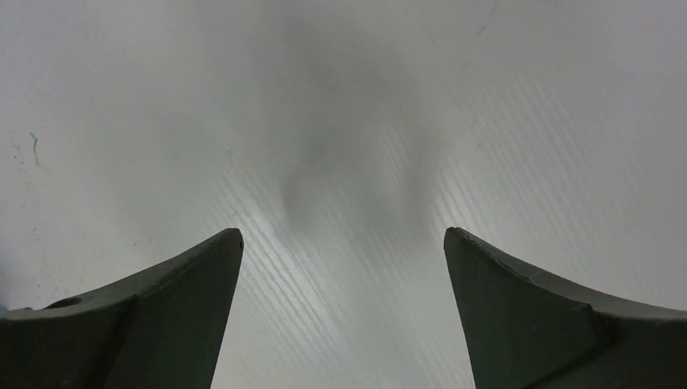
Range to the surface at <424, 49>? 17.2cm.
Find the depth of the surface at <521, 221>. 18.5cm.
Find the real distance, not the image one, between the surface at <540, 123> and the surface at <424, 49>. 6.7cm.
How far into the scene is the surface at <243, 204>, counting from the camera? 19.0cm.
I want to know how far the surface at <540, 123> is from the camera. 17.6cm.
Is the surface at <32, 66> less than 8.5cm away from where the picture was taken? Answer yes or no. No.
